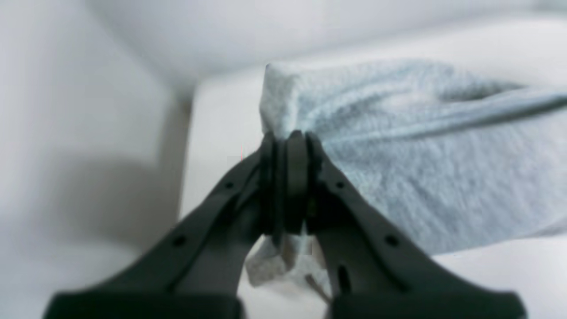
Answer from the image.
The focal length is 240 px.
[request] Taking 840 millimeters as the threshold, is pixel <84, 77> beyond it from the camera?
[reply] No.
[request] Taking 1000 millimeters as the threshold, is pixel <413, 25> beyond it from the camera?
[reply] No.
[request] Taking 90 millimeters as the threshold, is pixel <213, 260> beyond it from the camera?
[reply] No.
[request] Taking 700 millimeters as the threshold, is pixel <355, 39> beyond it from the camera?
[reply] No.
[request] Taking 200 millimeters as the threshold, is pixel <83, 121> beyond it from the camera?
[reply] Yes.
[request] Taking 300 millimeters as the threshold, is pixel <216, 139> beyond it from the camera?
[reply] Yes.
